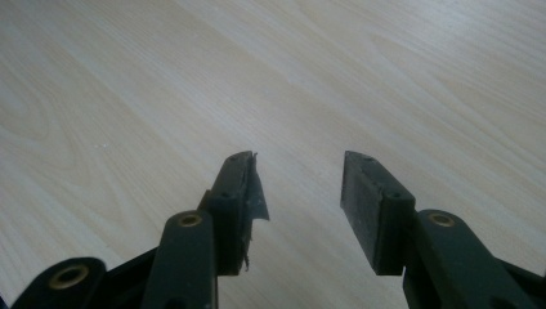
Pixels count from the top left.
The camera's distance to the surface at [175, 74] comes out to 18.8 centimetres.
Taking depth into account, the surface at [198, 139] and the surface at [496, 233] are 17.1 centimetres apart.
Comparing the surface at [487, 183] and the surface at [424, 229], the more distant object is the surface at [487, 183].
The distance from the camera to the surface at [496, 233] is 14.4 centimetres.
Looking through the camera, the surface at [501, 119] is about 16.6 centimetres away.
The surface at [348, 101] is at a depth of 17.5 centimetres.
